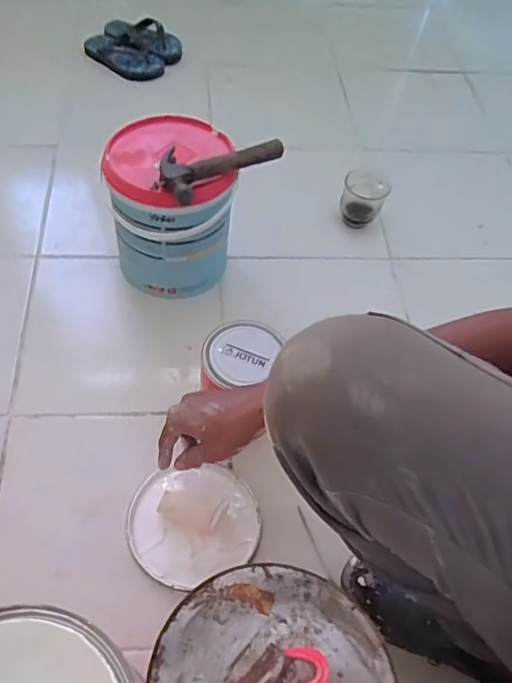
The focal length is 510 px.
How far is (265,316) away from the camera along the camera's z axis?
0.951m

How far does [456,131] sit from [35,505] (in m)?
1.315

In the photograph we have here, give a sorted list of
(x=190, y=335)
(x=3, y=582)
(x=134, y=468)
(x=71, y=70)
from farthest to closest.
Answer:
(x=71, y=70)
(x=190, y=335)
(x=134, y=468)
(x=3, y=582)

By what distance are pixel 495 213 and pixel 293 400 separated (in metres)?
1.298

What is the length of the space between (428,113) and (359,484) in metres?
1.278

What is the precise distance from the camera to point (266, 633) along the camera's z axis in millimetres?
355

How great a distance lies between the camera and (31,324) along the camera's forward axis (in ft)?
2.495

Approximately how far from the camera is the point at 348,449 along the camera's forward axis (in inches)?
11.64

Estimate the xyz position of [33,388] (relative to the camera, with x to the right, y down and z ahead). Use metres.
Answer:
(-0.316, 0.068, 0.705)

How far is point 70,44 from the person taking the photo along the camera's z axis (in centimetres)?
129.4

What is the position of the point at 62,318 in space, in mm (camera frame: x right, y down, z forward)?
(-299, -34, 781)

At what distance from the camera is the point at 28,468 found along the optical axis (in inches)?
24.91

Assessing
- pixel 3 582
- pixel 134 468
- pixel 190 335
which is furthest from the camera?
pixel 190 335

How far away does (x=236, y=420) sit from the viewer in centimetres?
49.5

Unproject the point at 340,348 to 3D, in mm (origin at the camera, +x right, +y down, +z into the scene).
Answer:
(47, 5, 299)

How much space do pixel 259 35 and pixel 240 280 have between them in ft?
2.238

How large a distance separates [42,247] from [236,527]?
22.10 inches

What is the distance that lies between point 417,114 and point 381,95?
0.099 m

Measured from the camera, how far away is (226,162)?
69.0 cm

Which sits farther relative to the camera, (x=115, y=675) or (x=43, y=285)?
(x=43, y=285)

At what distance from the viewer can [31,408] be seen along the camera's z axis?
0.688 metres

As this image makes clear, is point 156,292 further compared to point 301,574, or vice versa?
point 156,292

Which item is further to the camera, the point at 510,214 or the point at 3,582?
the point at 510,214
